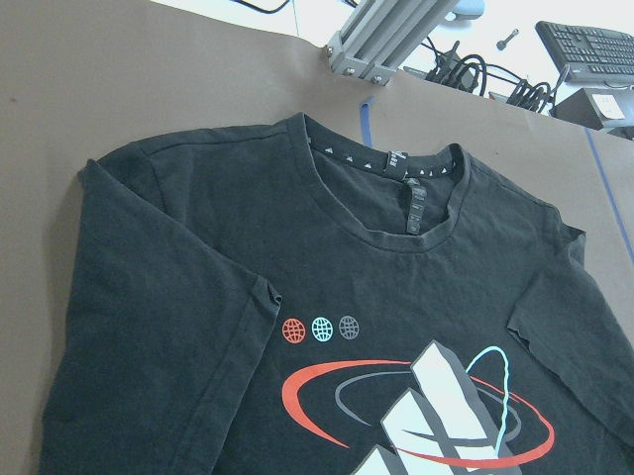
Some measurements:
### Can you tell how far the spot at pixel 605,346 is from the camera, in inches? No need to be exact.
Approximately 18 inches.

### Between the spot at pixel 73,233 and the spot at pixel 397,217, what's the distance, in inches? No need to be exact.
It comes to 10 inches.

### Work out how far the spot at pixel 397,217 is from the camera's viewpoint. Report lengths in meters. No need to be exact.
It's roughly 0.42 meters from the lens.

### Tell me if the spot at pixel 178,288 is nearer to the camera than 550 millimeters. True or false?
True

